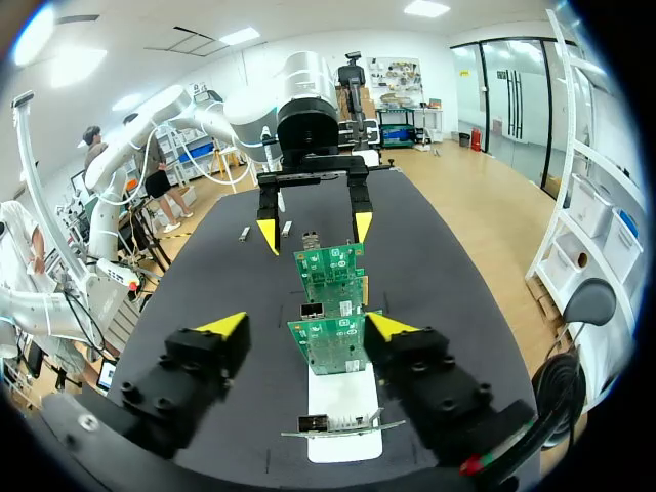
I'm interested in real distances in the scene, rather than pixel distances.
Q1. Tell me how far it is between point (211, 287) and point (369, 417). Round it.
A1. About 36 centimeters apart.

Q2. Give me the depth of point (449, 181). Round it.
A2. It's roughly 212 centimeters from the lens.

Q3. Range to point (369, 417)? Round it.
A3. Roughly 17 centimeters from the viewpoint.

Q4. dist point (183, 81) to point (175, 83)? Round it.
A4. Close to 21 centimeters.

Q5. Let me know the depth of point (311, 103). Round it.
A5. Around 19 centimeters.

